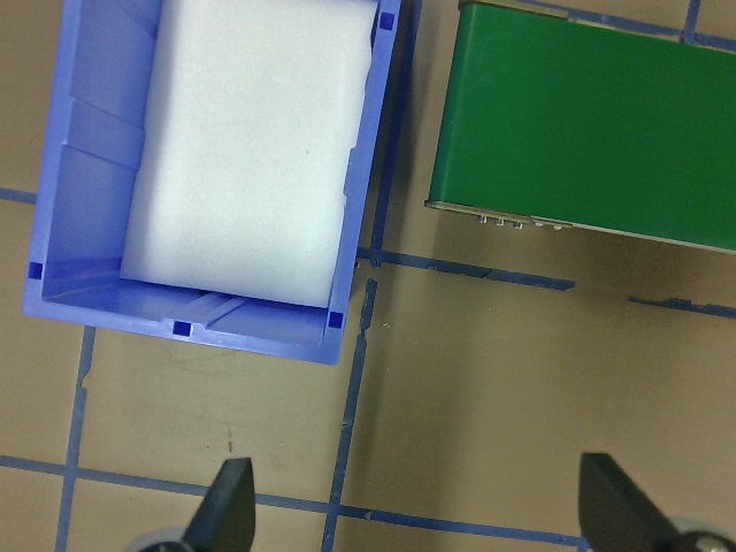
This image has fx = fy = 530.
### From where this photo was taken, how far away is the bin seen at (69,220)?
About 35.5 centimetres.

### How far from the surface at (573,385) is the bin seen at (69,220)?
Best guess: 43.3 centimetres.

### So how far away from us is the white foam sheet seen at (248,151) in this picture?
I'd estimate 43.7 centimetres.

### If I drew a straight line from the white foam sheet seen at (248,151) to the surface at (94,309), how long would it be?
Roughly 17.4 centimetres.

### Tell me the distance from the viewpoint to the surface at (388,44).
Maybe 33.3 centimetres.

### So how far away from us is the surface at (573,385) in this picture?
Maybe 49.1 centimetres.

### Which is closer: the surface at (7,179), the surface at (94,309)?
It looks like the surface at (94,309) is nearer.

### Is the camera more than 40 centimetres away from the surface at (404,458)? Answer yes or no.
yes

